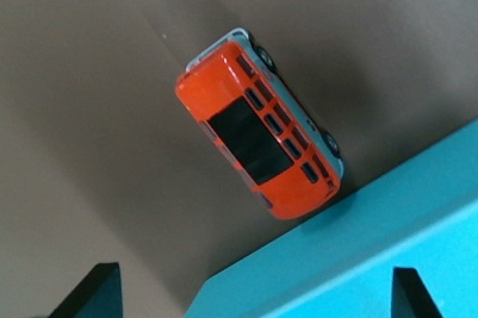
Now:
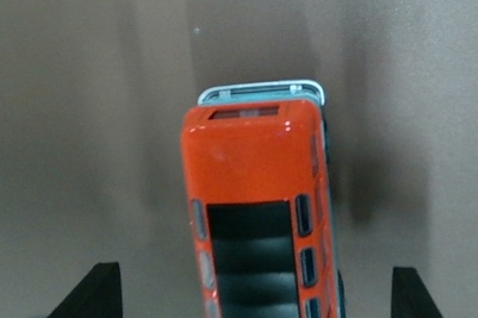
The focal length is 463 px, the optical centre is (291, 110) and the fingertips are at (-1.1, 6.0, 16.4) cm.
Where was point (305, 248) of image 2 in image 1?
[265, 114]
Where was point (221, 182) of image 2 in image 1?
[207, 105]
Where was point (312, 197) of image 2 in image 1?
[255, 87]
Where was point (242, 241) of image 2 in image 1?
[232, 127]
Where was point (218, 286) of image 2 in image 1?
[234, 156]
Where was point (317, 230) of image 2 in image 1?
[269, 104]
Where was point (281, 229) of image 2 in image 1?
[246, 111]
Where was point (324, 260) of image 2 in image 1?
[286, 118]
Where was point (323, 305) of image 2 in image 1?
[297, 142]
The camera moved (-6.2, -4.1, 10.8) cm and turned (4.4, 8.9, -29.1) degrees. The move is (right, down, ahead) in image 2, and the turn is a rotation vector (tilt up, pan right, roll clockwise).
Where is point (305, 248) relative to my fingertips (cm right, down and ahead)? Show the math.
In image 1: (265, 114)
Lens distortion: small
With the camera's turn undone = (265, 114) rotated by (-4.4, -8.9, 29.1) degrees = (187, 117)
Parallax in y = 117 − 248 = -131 px
Pixels from centre = 117 − 110 = 7 px
Depth = (focal length × move down − pixels from centre × move ahead) ÷ parallax = (463 × (-4.1) − 7 × 10.8) ÷ (-131) = (-1898.3 − 75.6) ÷ (-131) = -1973.9 ÷ (-131) = 15.1 cm
Right of the camera = (x − centre x) × depth ÷ focal length = (305 − 291) × 15.1 ÷ 463 = 0.5 cm
Down from the camera = (y − centre y) × depth ÷ focal length = (248 − 110) × 15.1 ÷ 463 = 4.5 cm
Offset = (right, down, depth) − fingertips = (0.5, 4.5, 15.1) − (-1.1, 6.0, 16.4) = (1.6, -1.5, -1.3) cm
Between the fingers? maybe
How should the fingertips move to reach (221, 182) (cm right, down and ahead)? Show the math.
In image 1: (207, 105)
Lens distortion: small
With the camera's turn undone = (207, 105) rotated by (-4.4, -8.9, 29.1) degrees = (138, 79)
Parallax in y = 79 − 182 = -103 px
Pixels from centre = 79 − 110 = -31 px
Depth = (focal length × move down − pixels from centre × move ahead) ÷ parallax = (463 × (-4.1) − (-31) × 10.8) ÷ (-103) = (-1898.3 − (-334.8)) ÷ (-103) = -1563.5 ÷ (-103) = 15.2 cm
Right of the camera = (x − centre x) × depth ÷ focal length = (221 − 291) × 15.2 ÷ 463 = -2.3 cm
Down from the camera = (y − centre y) × depth ÷ focal length = (182 − 110) × 15.2 ÷ 463 = 2.4 cm
Offset = (right, down, depth) − fingertips = (-2.3, 2.4, 15.2) − (-1.1, 6.0, 16.4) = (-1.2, -3.6, -1.2) cm
Between the fingers? no
